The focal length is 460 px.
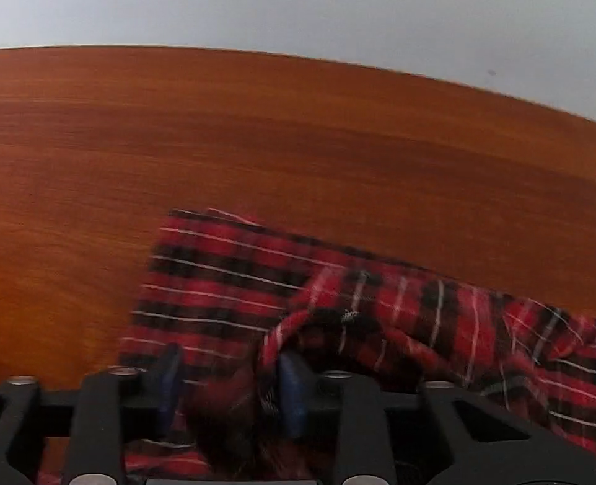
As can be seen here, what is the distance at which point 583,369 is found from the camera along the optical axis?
27.9 centimetres

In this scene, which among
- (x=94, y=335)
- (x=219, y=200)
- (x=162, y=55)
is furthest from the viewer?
(x=162, y=55)

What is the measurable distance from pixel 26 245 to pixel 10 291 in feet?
0.142

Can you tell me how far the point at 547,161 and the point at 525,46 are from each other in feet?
0.388

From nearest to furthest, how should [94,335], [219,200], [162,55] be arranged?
[94,335] < [219,200] < [162,55]

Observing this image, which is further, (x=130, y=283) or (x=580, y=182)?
(x=580, y=182)

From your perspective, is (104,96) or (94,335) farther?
(104,96)

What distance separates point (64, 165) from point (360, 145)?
0.878 ft

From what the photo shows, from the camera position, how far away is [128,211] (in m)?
0.347

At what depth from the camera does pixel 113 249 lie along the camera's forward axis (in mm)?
325

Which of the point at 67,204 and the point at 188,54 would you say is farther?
the point at 188,54

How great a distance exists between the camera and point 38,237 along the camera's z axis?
1.065 ft

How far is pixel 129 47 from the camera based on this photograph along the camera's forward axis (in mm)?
486

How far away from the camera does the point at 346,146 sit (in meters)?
0.406

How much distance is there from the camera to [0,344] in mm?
266

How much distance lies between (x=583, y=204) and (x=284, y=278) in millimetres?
310

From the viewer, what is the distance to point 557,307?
0.322 metres

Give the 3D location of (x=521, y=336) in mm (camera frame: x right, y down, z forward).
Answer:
(158, 64, 293)

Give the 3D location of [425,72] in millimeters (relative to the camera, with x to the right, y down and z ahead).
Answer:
(137, -175, 448)

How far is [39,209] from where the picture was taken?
1.119 feet

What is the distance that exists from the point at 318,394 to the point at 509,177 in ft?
1.230

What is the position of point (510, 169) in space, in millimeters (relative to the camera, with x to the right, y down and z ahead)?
(207, -69, 409)

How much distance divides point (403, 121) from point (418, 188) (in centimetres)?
8.8
